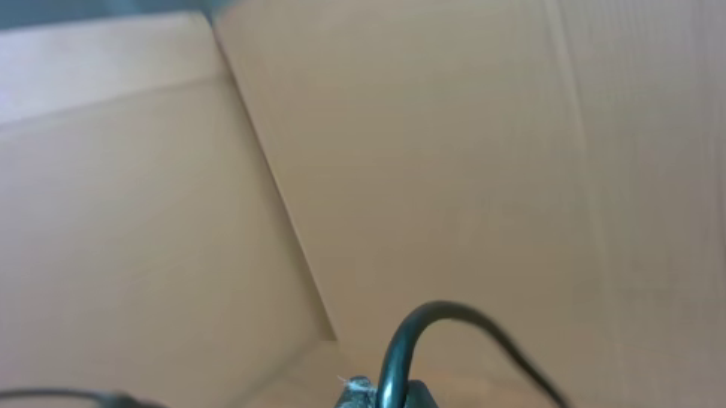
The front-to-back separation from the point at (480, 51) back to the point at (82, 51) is 0.276 meters.
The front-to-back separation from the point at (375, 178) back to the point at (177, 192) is 0.159 meters.
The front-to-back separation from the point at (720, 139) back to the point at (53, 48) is 0.393 meters.
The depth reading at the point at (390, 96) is 0.732 meters.
